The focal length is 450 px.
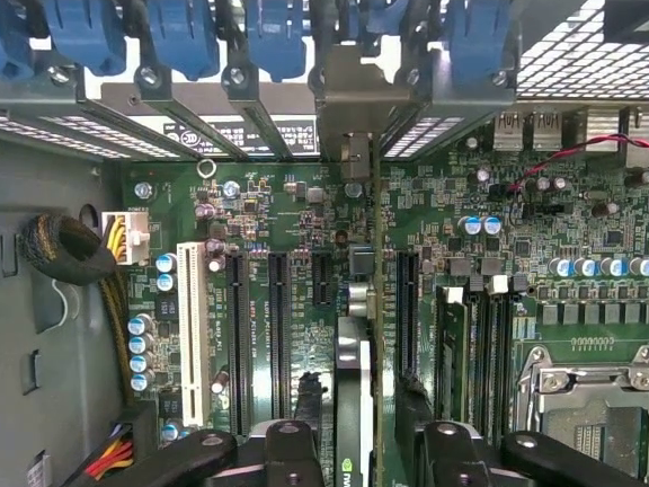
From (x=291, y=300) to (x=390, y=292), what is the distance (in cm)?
4.8

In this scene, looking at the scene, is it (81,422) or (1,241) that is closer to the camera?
(1,241)

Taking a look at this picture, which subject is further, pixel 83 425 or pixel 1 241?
pixel 83 425

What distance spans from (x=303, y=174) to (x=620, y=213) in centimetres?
15.7

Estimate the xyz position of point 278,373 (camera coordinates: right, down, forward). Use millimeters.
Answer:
(-22, 64, 218)

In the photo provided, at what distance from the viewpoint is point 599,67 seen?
0.139 m

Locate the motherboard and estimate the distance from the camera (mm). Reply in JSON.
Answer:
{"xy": [519, 240], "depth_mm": 214}

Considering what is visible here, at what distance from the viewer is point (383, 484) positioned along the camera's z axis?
8.71 inches

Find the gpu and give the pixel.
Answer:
[356,388]

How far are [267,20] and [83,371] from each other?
17.0 centimetres

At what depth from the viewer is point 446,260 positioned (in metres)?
0.215

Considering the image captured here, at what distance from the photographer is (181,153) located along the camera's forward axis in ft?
0.639

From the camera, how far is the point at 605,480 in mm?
82

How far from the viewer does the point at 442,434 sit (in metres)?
0.100

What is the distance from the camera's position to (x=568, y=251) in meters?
0.214

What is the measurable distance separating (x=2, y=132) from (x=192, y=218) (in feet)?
0.290

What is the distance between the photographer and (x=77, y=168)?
18.9 centimetres

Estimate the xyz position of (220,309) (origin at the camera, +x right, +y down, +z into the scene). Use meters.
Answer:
(-0.051, 0.032, 0.217)

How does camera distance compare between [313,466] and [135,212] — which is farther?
[135,212]
